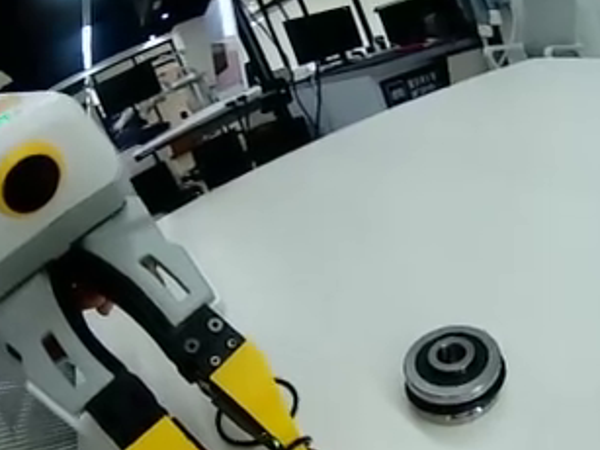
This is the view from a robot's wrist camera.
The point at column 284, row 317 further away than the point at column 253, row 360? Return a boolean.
true
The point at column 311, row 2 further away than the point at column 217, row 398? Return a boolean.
true
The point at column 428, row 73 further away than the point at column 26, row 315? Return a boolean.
true
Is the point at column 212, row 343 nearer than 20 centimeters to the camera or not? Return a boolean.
true
